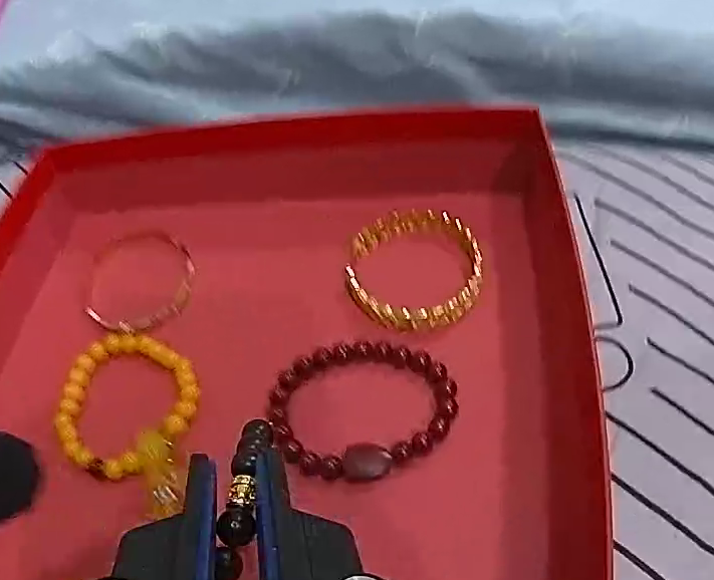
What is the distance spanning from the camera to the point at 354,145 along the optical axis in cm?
26.9

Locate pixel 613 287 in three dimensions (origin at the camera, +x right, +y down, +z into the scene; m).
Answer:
(0.105, -0.002, 0.240)

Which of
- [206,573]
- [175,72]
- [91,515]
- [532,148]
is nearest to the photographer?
[206,573]

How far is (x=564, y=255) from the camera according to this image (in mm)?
204

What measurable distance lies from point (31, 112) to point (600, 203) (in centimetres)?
40.5

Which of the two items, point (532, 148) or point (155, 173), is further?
point (155, 173)

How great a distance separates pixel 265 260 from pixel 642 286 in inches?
6.41

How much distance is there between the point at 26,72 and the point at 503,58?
337 millimetres

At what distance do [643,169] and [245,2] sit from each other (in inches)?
10.73

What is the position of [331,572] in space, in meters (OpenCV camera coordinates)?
(-0.003, 0.041, 0.085)

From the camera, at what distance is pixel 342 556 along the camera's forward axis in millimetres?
89

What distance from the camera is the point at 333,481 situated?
0.658ft

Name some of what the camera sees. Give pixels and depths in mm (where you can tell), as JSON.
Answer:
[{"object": "black bead bracelet", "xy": [240, 511]}, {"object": "red tray", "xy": [576, 451], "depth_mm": 173}]

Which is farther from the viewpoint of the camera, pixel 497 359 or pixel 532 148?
pixel 532 148

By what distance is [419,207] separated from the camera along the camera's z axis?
0.282m

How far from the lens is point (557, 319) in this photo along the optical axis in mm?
210

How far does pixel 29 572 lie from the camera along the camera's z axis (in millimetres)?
184

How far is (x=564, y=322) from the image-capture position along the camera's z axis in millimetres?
201
